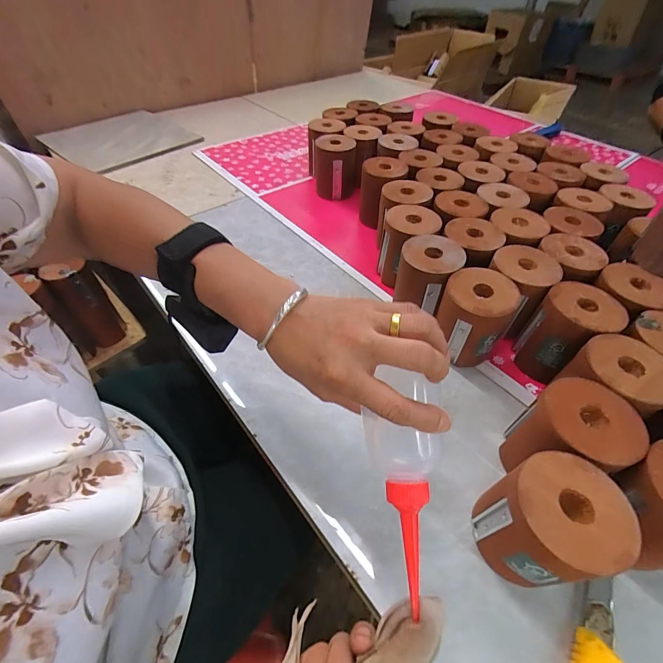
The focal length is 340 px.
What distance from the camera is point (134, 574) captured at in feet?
0.922

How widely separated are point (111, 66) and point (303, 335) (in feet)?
3.776

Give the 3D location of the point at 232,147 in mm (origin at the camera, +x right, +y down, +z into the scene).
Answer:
(-255, -475, 874)

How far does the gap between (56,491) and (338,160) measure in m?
0.651

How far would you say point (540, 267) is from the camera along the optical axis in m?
0.421

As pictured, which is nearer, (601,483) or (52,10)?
(601,483)

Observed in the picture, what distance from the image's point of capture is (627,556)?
21.9cm

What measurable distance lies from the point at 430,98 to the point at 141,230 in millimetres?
1270

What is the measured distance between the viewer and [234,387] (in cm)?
41.1

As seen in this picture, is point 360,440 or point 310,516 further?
point 360,440

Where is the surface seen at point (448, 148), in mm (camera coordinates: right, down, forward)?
(231, -363, 671)

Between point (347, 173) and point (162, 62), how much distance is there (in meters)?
0.763

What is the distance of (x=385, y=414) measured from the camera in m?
0.210

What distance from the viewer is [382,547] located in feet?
1.003

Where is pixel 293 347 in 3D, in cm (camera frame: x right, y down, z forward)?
(-2.6, 1.1, 23.4)

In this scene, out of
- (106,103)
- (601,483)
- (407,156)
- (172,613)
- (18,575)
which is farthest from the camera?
(106,103)

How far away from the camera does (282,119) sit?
41.64 inches

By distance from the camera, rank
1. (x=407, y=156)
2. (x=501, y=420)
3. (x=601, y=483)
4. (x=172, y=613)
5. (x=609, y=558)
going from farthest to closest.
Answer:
(x=407, y=156) → (x=501, y=420) → (x=172, y=613) → (x=601, y=483) → (x=609, y=558)

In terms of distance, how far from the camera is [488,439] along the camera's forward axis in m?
0.373

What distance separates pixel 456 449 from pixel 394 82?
1.587m

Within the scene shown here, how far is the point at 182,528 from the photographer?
32.2cm

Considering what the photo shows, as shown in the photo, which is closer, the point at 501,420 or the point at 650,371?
the point at 650,371

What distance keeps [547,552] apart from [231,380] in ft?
1.122
